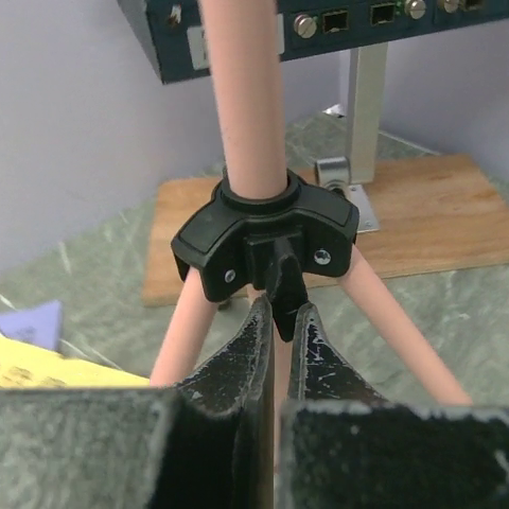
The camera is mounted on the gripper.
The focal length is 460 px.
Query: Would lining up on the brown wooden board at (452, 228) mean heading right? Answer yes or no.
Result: yes
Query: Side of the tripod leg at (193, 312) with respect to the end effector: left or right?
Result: left
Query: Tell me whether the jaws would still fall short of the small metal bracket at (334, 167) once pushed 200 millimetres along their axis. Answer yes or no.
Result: yes
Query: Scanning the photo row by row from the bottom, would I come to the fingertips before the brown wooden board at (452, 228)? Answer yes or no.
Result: yes
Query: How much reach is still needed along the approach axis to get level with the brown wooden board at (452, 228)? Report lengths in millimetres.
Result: 289 millimetres
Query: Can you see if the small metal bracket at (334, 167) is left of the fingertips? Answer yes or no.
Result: no
